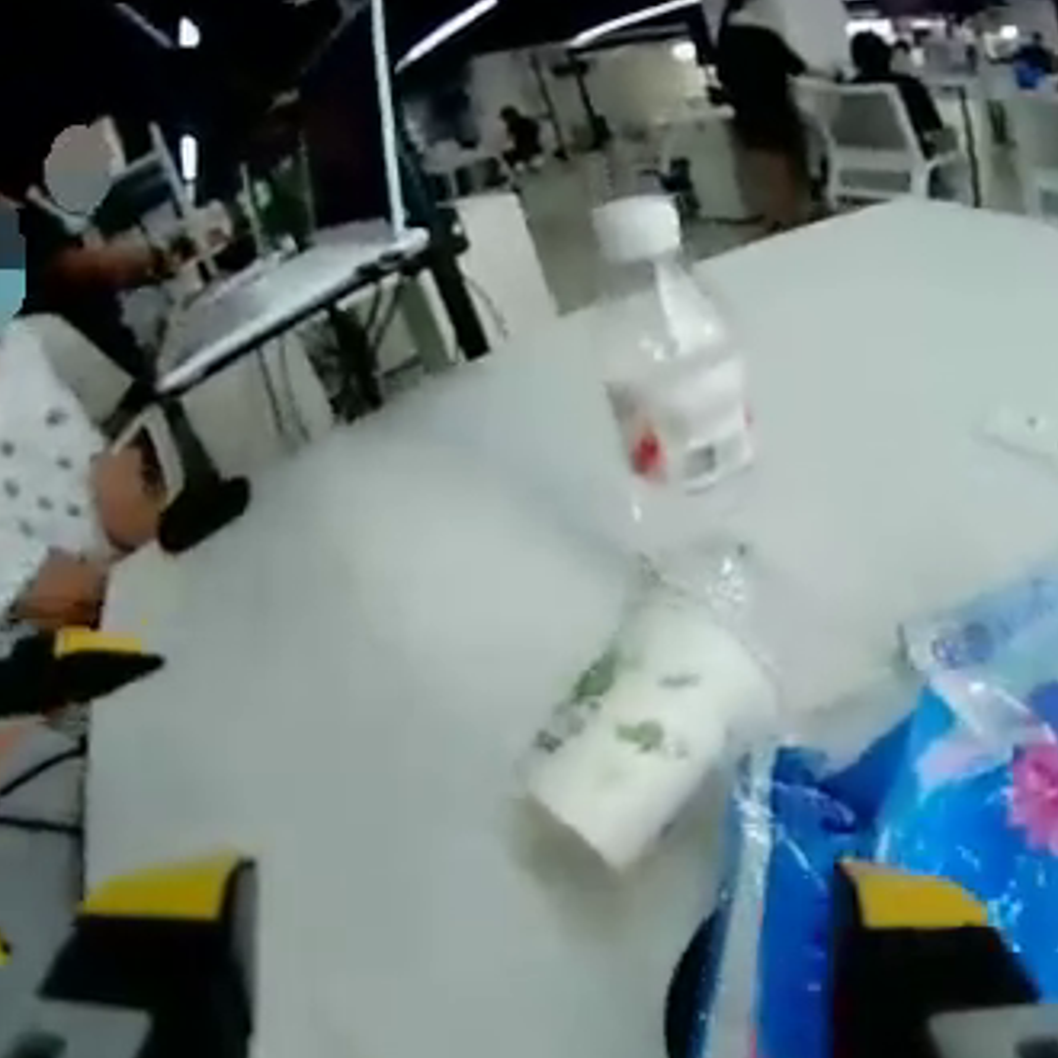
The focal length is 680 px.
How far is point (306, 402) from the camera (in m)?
1.864
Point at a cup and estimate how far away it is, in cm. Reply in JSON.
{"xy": [639, 729], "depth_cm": 19.5}
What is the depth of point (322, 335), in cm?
176.8
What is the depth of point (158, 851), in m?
0.280
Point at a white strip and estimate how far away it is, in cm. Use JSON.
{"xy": [440, 36], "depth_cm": 405.7}
